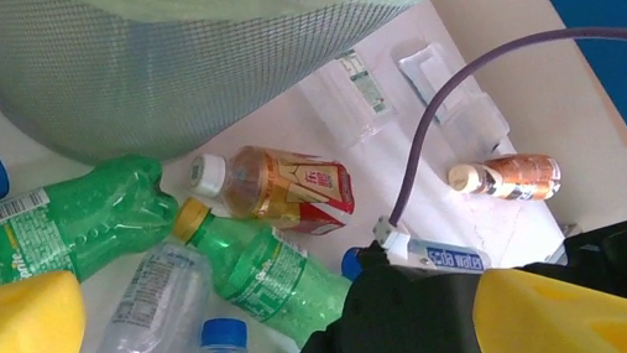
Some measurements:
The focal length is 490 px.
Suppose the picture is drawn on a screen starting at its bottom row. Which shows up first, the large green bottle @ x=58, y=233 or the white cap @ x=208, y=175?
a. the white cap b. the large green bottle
b. the large green bottle
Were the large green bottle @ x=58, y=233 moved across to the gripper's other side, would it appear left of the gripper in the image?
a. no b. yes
a. no
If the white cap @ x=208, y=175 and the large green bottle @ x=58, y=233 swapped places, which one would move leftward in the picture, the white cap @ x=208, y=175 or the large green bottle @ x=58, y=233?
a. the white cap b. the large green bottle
a. the white cap
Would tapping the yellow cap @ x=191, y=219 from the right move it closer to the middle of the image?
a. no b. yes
a. no
